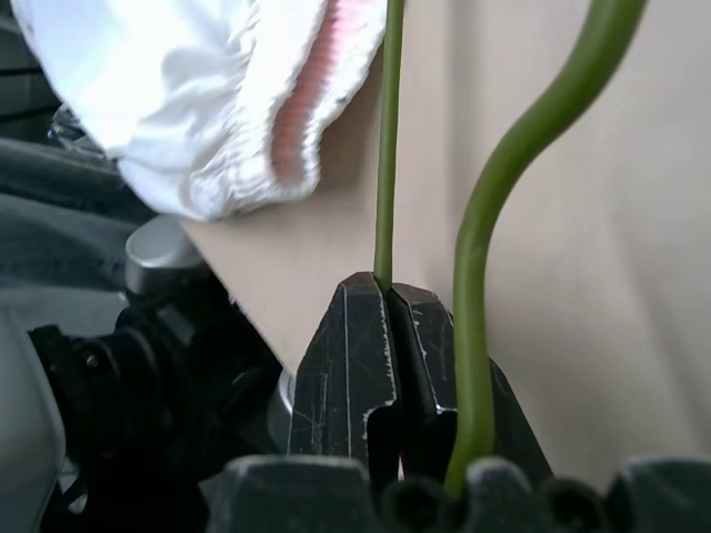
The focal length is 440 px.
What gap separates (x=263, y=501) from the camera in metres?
0.044

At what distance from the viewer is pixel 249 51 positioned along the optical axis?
133 mm

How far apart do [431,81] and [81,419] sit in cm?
25.5

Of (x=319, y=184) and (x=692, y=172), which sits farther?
(x=319, y=184)

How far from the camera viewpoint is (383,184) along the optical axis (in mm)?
100

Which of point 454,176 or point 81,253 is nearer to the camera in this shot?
point 454,176

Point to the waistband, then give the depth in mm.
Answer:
(307, 122), 129 mm

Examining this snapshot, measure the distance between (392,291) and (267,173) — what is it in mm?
61

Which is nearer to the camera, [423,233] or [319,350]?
[319,350]

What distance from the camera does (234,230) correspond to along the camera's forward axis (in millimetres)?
169

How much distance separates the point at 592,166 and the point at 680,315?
0.036 metres

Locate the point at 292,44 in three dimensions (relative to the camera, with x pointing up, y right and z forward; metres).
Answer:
(0.063, -0.018, 0.124)

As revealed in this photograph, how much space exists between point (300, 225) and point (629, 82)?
0.317 feet

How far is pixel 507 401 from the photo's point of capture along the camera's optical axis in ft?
0.200

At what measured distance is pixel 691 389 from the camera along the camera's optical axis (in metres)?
0.087

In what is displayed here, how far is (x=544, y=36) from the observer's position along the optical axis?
0.100 metres

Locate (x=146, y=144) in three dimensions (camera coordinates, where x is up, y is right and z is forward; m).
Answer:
(0.043, -0.074, 0.154)

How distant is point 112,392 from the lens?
263 millimetres
